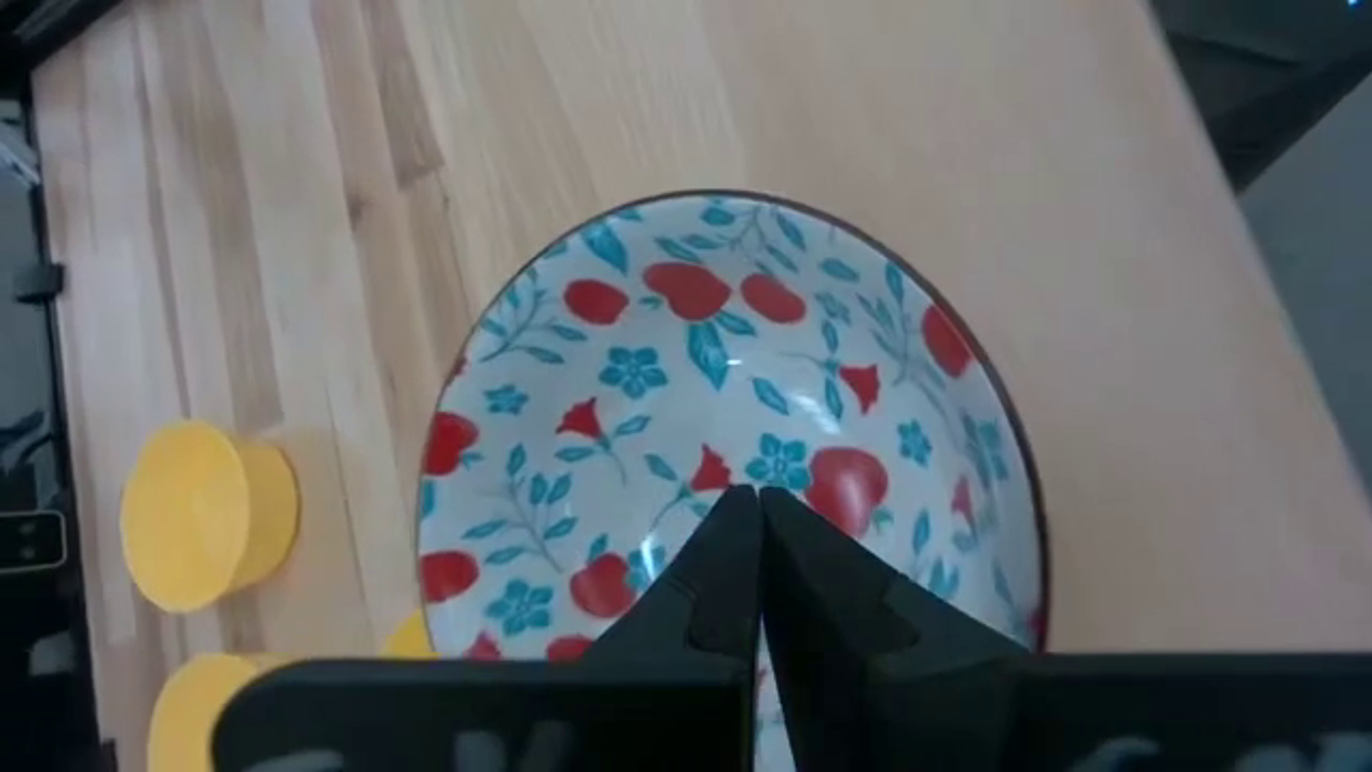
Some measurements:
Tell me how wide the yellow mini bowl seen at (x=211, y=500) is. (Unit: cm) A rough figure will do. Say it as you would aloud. Twelve centimetres.
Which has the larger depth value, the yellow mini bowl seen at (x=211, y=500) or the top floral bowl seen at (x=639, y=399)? The yellow mini bowl.
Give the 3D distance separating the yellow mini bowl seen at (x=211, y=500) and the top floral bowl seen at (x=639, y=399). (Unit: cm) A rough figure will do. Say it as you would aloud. Forty-one centimetres.
